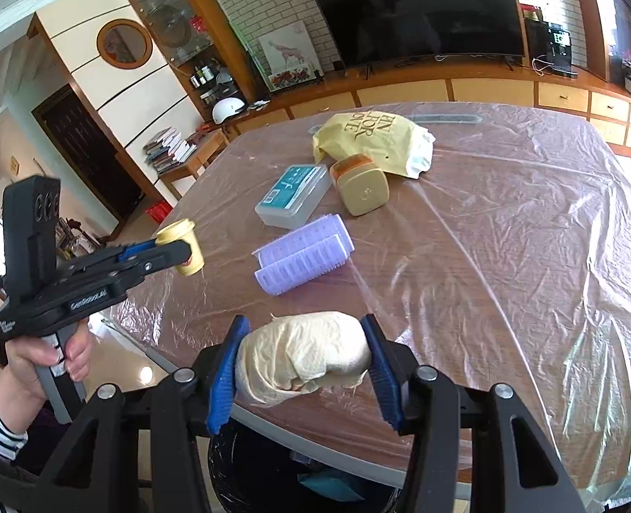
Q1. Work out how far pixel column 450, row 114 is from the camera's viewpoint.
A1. Roughly 32.1 centimeters

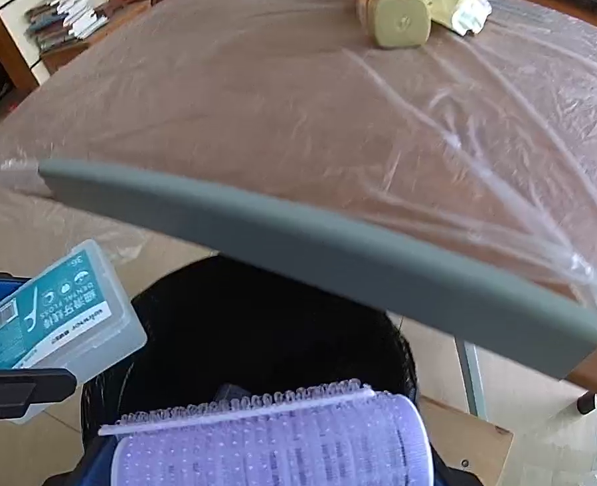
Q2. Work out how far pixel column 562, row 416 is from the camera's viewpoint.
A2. Roughly 81.0 centimeters

